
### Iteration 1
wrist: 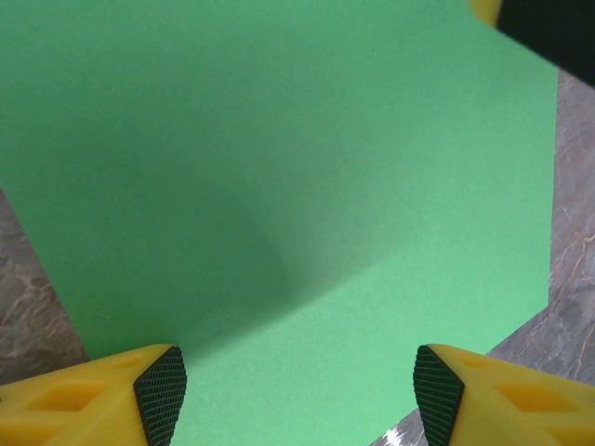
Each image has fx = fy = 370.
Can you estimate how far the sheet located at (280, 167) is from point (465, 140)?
approximately 7.4 centimetres

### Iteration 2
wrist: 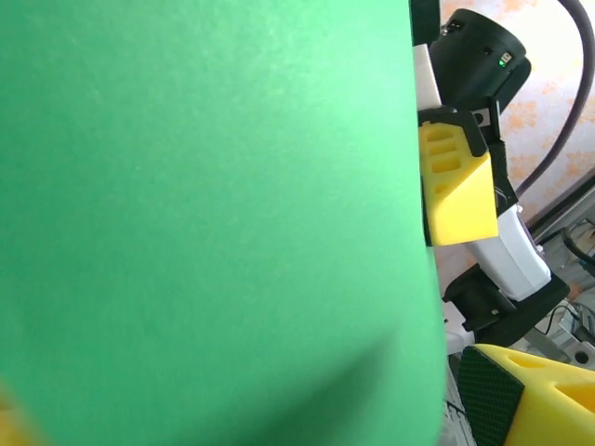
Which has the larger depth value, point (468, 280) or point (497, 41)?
point (468, 280)
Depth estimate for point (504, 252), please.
approximately 38.7 centimetres
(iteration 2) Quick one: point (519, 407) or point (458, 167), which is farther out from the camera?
point (458, 167)
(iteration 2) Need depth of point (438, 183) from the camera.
approximately 13.8 centimetres
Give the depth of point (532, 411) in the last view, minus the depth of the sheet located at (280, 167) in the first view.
-3.0 centimetres
